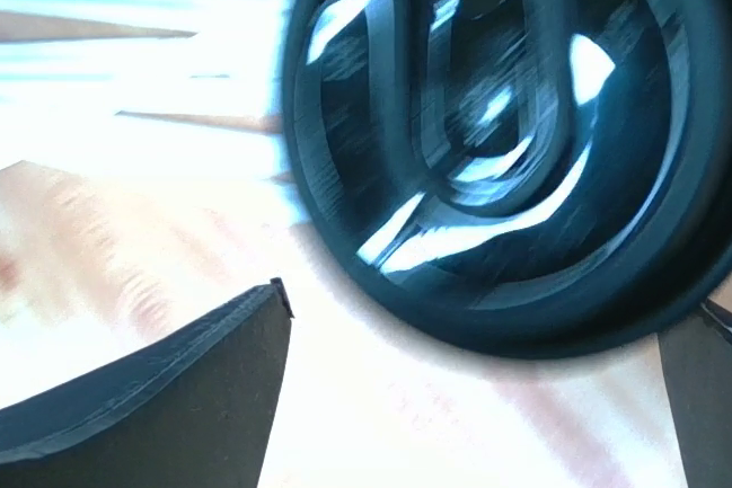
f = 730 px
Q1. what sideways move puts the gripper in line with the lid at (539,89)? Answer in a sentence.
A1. Compared with the fingertips, the lid at (539,89) sits off to the side by 1.0 centimetres to the right.

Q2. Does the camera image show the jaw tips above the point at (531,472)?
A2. Yes.

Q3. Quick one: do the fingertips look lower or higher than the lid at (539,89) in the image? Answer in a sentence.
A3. In the image, the fingertips appear lower than the lid at (539,89).

